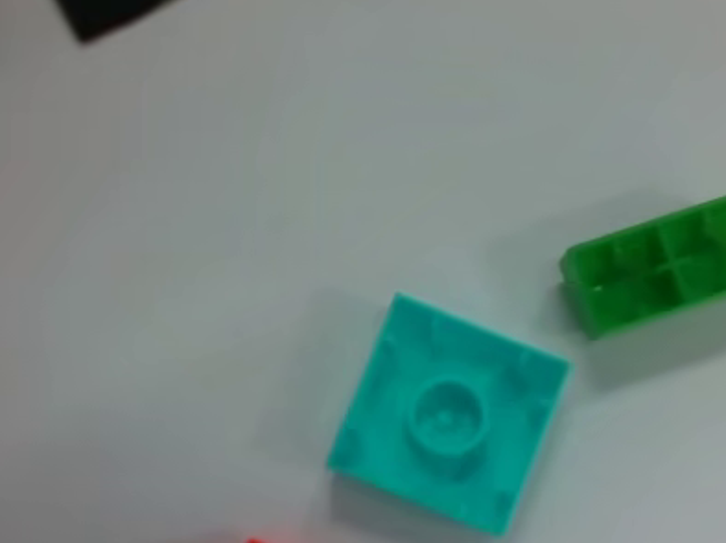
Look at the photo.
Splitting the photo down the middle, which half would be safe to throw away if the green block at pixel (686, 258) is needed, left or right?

Left.

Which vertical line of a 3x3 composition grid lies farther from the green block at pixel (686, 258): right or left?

Left.

